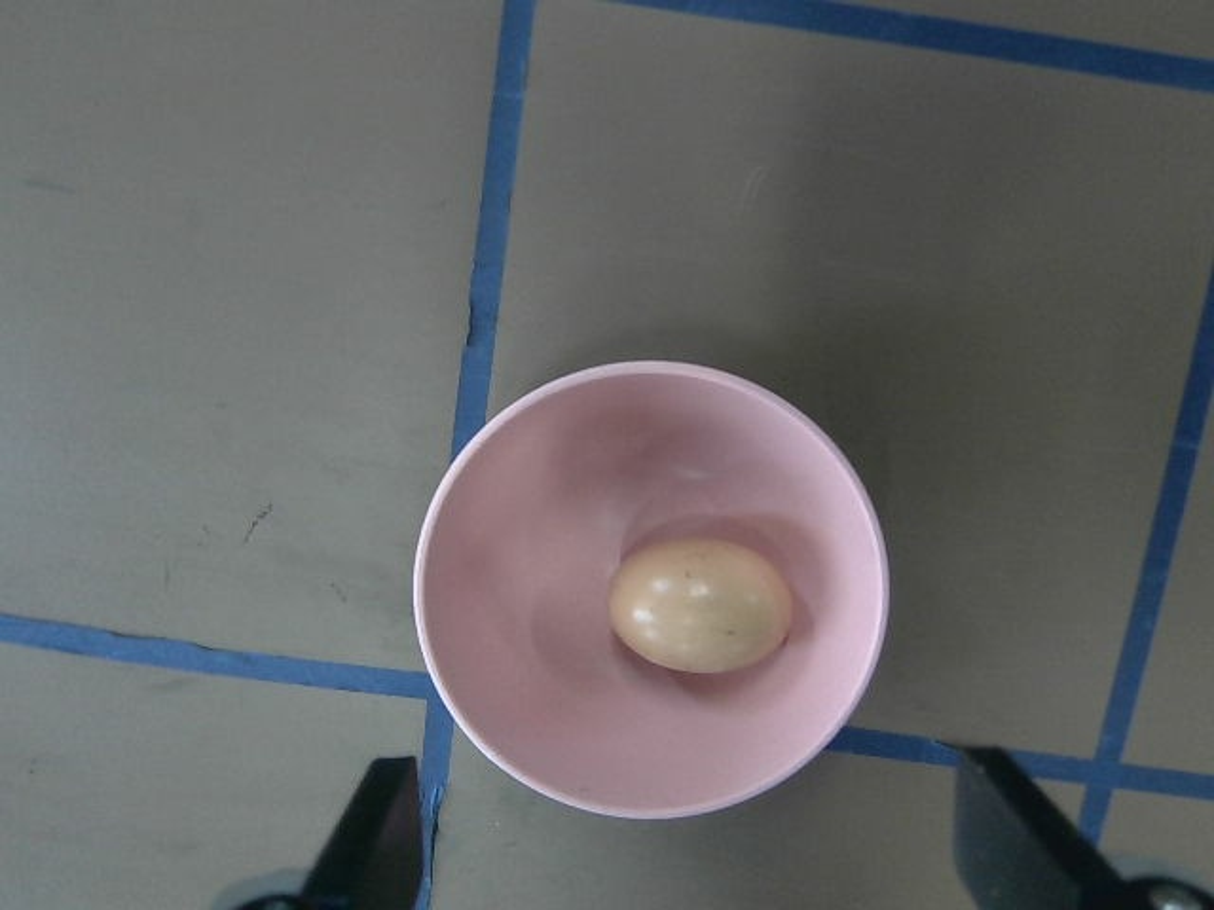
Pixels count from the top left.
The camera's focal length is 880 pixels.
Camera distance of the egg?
about 27cm
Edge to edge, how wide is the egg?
about 6cm
